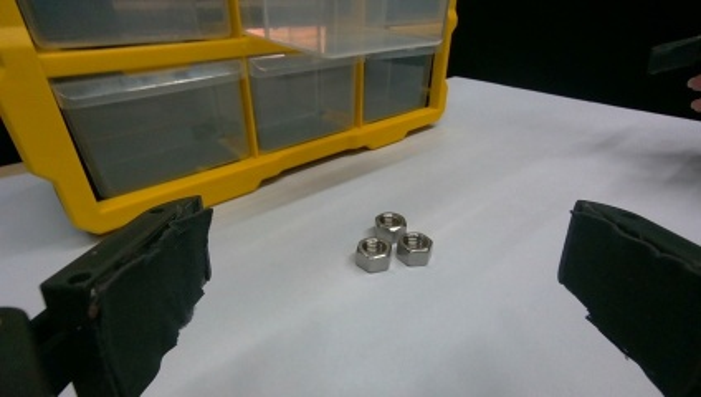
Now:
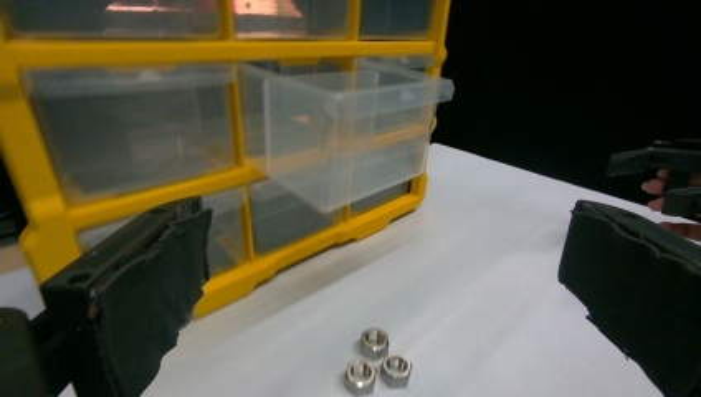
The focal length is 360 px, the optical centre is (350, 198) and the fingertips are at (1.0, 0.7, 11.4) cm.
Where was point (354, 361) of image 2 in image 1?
[368, 239]
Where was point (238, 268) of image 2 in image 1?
[242, 161]
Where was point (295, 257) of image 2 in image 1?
[303, 158]
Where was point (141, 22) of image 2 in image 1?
out of view
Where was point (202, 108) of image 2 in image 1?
out of view
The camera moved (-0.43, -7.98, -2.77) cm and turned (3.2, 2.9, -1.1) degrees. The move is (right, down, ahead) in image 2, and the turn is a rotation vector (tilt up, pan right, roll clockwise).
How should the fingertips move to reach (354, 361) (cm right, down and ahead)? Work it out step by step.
In image 1: (368, 239)
Lens distortion: small
With the camera's turn undone = (368, 239) rotated by (-3.2, -2.9, 1.1) degrees = (349, 260)
Disparity in y = 260 - 361 = -101 px
Pixels from centre = 260 - 198 = 62 px
Depth = (focal length * move down - pixels from centre * move ahead) / disparity = (360 * (-7.98) - 62 * (-2.77)) / (-101) = (-2872.8 - (-171.74)) / (-101) = -2701.06 / (-101) = 26.7 cm
Right of the camera = (x - centre x) * depth / focal length = (354 - 350) * 26.7 / 360 = 0.3 cm
Down from the camera = (y - centre y) * depth / focal length = (361 - 198) * 26.7 / 360 = 12.1 cm
Offset = (right, down, depth) - fingertips = (0.3, 12.1, 26.7) - (1.0, 0.7, 11.4) = (-0.7, 11.4, 15.3) cm
If I closed now, would that point be between the fingertips? no
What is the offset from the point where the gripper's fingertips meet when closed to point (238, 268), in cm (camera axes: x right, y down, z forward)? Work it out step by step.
In image 1: (242, 161)
Lens distortion: small
With the camera's turn undone = (242, 161) rotated by (-3.2, -2.9, 1.1) degrees = (223, 179)
Disparity in y = 179 - 268 = -89 px
Pixels from centre = 179 - 198 = -19 px
Depth = (focal length * move down - pixels from centre * move ahead) / disparity = (360 * (-7.98) - (-19) * (-2.77)) / (-89) = (-2872.8 - 52.63) / (-89) = -2925.43 / (-89) = 32.9 cm
Right of the camera = (x - centre x) * depth / focal length = (238 - 350) * 32.9 / 360 = -10.2 cm
Down from the camera = (y - centre y) * depth / focal length = (268 - 198) * 32.9 / 360 = 6.4 cm
Offset = (right, down, depth) - fingertips = (-10.2, 6.4, 32.9) - (1.0, 0.7, 11.4) = (-11.2, 5.7, 21.5) cm
If I closed now, would that point be between the fingertips? no
